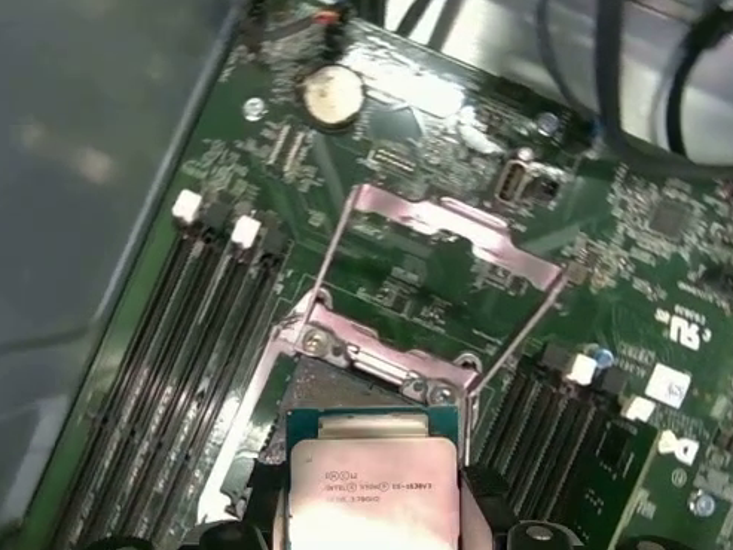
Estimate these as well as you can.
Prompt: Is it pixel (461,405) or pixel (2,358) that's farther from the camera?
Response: pixel (461,405)

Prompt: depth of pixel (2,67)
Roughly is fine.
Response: 0.10m

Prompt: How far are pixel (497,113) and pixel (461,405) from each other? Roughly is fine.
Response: 0.10m

